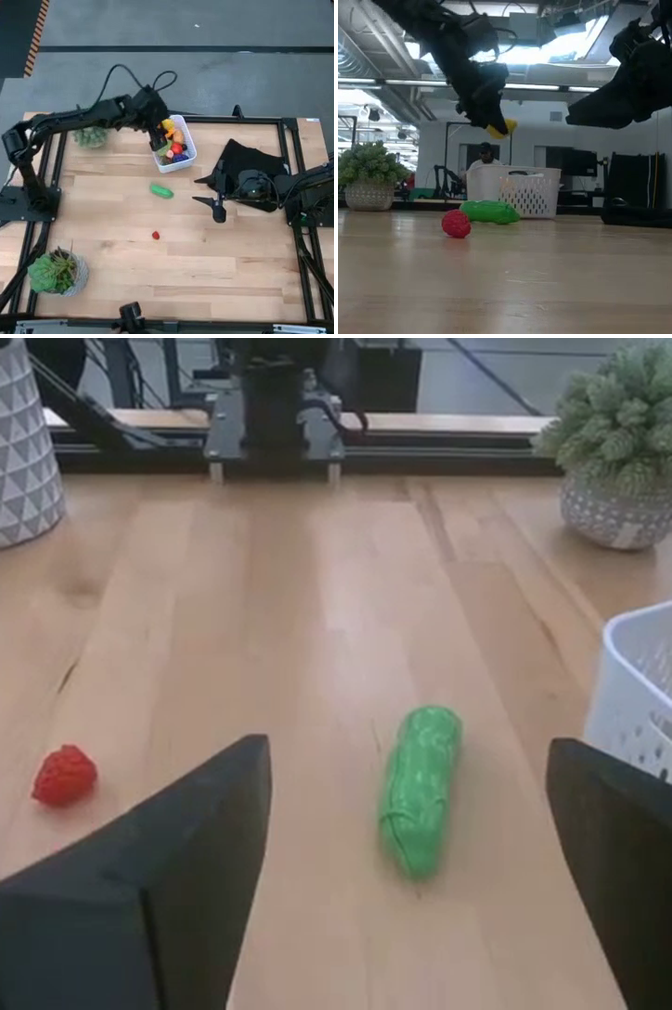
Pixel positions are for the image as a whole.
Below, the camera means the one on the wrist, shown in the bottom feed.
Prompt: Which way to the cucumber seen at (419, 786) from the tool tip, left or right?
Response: Right

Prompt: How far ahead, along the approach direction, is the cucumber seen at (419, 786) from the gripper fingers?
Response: 5.1 inches

